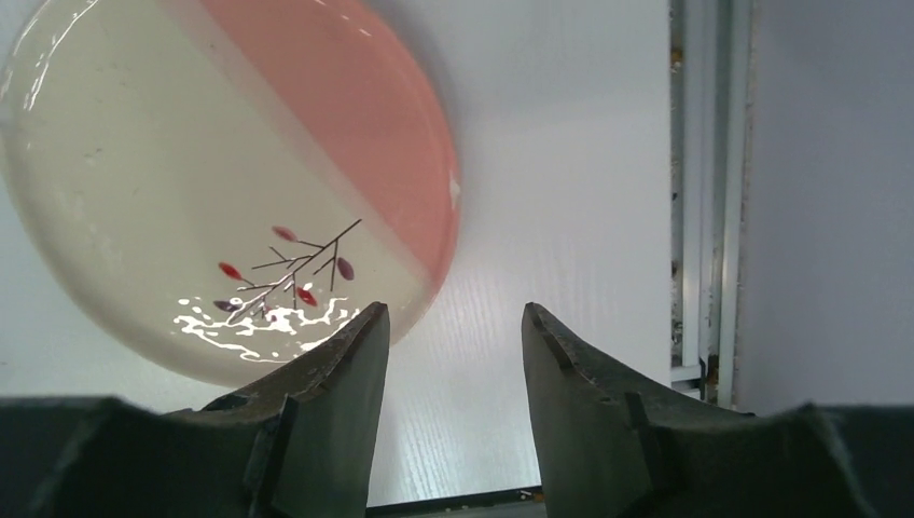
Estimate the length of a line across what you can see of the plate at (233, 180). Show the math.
Actual span ~ 22.1 cm
Edges: (10, 193), (458, 193)
Span in the image = 458 - 10 = 448 px
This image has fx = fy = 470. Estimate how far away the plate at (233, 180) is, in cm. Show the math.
Depth = focal length * actual span / span in the image = 470 * 22.1 / 448 = 23.2 cm
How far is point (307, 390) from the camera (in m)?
0.079
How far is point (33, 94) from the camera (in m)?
0.210
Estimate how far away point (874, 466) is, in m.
0.030
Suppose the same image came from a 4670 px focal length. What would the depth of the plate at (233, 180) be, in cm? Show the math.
Depth = focal length * actual span / span in the image = 4670 * 22.1 / 448 = 230.4 cm
